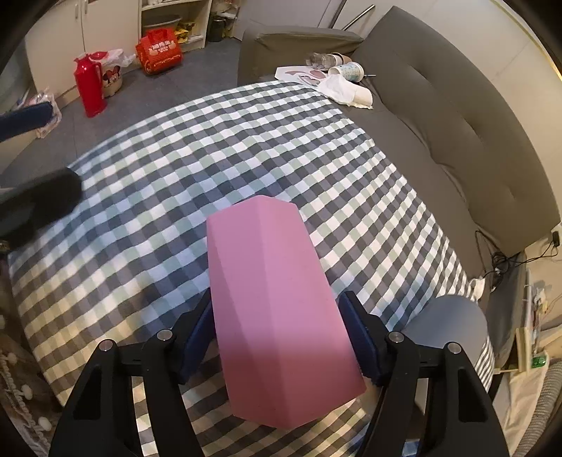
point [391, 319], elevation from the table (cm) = 0.0
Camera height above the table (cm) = 13.3
